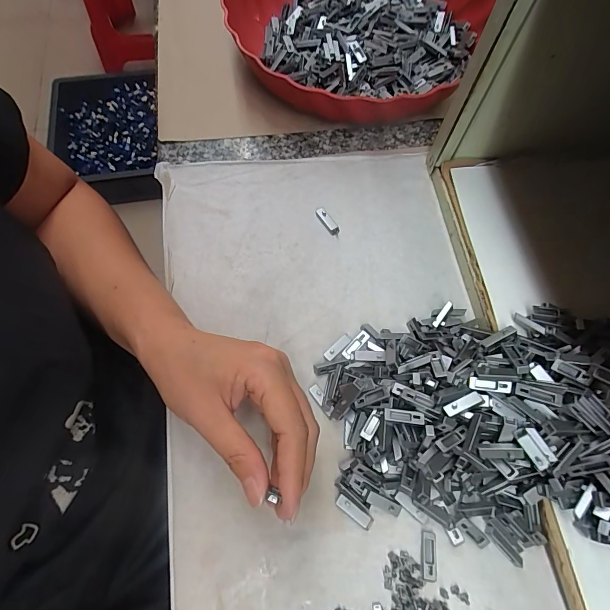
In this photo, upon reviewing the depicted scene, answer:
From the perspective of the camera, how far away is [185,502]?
23.0cm

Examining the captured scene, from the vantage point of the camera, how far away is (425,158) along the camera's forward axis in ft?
1.107

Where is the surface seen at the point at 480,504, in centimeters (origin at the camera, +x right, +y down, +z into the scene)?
(11.0, 12.4, 23.2)

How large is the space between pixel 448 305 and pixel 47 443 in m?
0.271

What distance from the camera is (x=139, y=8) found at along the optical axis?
1443 mm

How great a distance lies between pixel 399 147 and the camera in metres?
0.339

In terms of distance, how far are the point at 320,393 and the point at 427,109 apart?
269 mm

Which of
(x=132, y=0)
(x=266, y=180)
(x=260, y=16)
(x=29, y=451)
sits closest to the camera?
(x=29, y=451)

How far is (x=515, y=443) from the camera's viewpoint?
212 millimetres

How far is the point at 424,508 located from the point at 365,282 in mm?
157

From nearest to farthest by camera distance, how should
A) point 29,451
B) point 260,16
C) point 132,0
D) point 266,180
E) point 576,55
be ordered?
point 29,451 < point 576,55 < point 266,180 < point 260,16 < point 132,0

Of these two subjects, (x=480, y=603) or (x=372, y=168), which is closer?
(x=480, y=603)

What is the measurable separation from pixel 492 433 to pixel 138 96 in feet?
4.347

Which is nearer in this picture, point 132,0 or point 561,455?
point 561,455

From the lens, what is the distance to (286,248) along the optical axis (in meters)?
0.299

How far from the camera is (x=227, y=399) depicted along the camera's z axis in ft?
0.634

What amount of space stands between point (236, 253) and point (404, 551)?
0.767ft

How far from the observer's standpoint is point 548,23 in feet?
0.693

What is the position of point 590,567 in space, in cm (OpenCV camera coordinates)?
(16.1, 14.8, 20.9)

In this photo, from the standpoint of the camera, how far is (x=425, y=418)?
224mm

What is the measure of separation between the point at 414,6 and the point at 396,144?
0.564ft

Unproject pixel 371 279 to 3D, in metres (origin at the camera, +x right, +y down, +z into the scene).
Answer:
(0.052, -0.020, 0.291)

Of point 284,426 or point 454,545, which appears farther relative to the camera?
point 454,545
